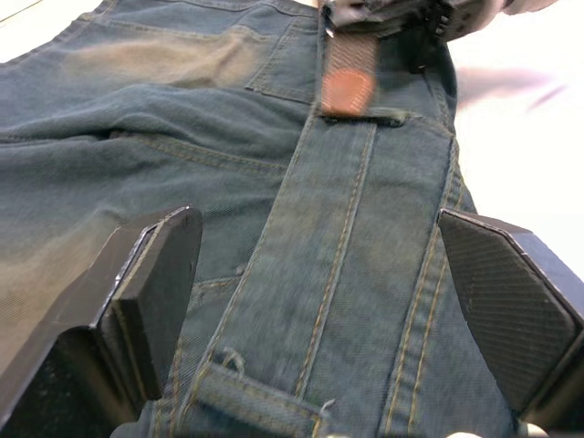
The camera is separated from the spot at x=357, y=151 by 21.5 centimetres.
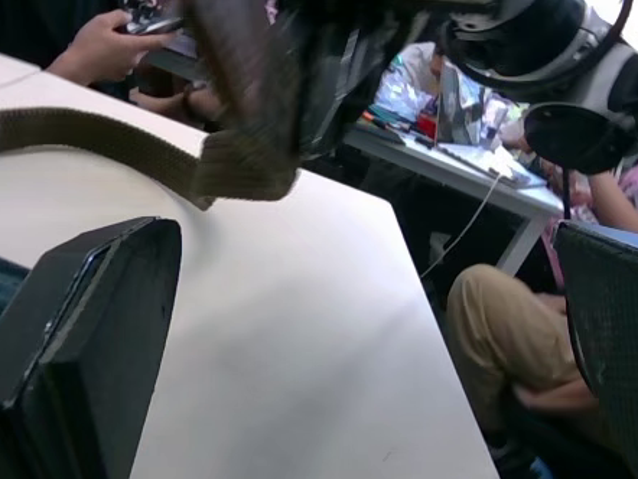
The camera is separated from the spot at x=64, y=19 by 89.6 centimetres.
